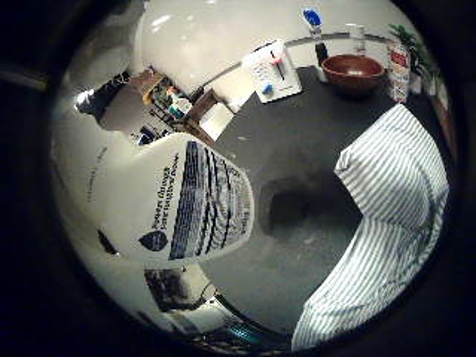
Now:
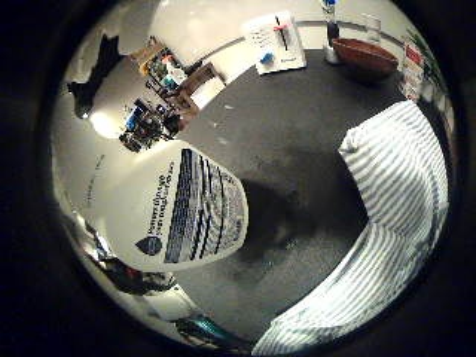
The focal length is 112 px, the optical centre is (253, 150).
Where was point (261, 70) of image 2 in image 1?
[263, 99]
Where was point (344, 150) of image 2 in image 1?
[338, 170]
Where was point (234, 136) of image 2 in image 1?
[250, 163]
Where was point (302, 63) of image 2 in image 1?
[298, 89]
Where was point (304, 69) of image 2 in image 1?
[300, 93]
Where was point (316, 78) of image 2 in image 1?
[311, 100]
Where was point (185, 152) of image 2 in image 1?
moved
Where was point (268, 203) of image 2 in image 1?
[286, 213]
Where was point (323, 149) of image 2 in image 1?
[322, 166]
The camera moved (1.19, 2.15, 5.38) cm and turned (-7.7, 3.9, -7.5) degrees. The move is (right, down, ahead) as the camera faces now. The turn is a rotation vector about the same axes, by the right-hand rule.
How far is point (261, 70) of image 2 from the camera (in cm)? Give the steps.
In image 1: (263, 99)
Lens distortion: too large to triangulate
Depth by eye ≈ 33.2 cm
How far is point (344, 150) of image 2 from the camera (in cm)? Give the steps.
In image 1: (338, 170)
Lens distortion: too large to triangulate
Depth by eye ≈ 10.8 cm
